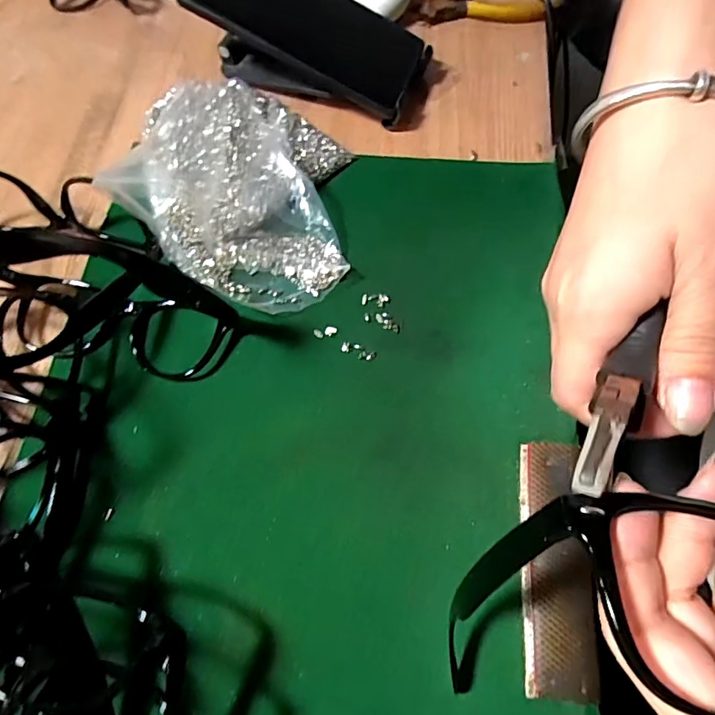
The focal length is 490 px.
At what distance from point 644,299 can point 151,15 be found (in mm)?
480

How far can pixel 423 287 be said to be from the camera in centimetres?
31.4

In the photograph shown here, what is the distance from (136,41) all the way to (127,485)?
14.64 inches

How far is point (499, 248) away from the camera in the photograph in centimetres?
31.6

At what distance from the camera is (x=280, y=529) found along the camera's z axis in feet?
0.87

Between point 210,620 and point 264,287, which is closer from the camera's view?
point 210,620

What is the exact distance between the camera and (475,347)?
295mm

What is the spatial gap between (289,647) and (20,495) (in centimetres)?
17.4

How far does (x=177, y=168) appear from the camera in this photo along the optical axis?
32.7 cm

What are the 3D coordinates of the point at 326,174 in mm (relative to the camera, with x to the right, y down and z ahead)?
(-21, -128, 344)

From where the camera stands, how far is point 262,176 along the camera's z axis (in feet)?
1.07

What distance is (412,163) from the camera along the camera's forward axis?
351mm

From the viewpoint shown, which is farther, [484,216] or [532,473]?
[484,216]

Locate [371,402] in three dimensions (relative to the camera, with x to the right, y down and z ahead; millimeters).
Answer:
(8, 26, 286)

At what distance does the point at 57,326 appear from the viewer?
31.6cm

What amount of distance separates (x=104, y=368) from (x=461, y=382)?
0.721ft

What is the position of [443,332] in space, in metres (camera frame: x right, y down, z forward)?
(0.053, -0.015, 0.300)

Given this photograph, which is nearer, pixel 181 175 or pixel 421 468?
pixel 421 468

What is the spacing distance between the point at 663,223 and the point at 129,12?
1.600 feet

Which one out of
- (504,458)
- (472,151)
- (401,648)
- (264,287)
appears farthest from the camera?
(472,151)

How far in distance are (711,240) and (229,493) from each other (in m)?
0.24

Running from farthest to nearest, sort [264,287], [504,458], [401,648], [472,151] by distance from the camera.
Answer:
[472,151], [264,287], [504,458], [401,648]

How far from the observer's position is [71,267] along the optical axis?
1.093 ft
